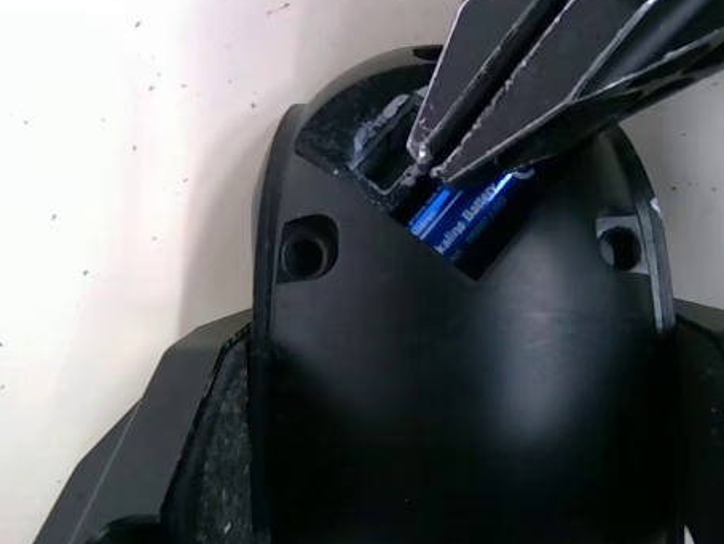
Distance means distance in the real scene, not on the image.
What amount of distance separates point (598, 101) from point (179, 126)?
0.072 meters

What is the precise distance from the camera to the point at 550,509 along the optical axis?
0.078 meters

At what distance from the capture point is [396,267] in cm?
8.1

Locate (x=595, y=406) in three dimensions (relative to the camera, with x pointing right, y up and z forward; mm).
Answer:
(30, -17, 79)

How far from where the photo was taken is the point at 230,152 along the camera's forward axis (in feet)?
0.365

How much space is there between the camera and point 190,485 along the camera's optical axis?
0.205 ft

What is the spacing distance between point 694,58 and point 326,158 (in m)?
0.048

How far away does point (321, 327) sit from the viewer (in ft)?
0.268

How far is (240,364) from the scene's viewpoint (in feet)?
0.270

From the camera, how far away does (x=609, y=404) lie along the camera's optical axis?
0.260 ft

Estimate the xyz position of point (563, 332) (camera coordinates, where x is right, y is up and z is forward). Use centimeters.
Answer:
(2.6, -0.8, 8.0)

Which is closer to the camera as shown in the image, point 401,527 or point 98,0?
point 401,527

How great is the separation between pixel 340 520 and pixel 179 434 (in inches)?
1.03

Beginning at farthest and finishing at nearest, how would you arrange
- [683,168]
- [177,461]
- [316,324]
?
[683,168], [316,324], [177,461]

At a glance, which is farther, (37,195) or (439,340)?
(37,195)

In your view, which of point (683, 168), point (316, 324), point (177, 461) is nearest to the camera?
point (177, 461)

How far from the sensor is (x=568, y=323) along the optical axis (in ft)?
0.262

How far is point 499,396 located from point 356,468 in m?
0.020

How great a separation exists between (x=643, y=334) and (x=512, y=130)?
0.106 feet

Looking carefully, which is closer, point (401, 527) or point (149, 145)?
point (401, 527)

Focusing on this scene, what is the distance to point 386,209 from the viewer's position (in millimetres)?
83

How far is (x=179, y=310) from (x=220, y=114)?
0.116 feet

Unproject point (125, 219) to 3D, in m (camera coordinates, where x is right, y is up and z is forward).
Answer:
(-0.041, 0.009, 0.110)
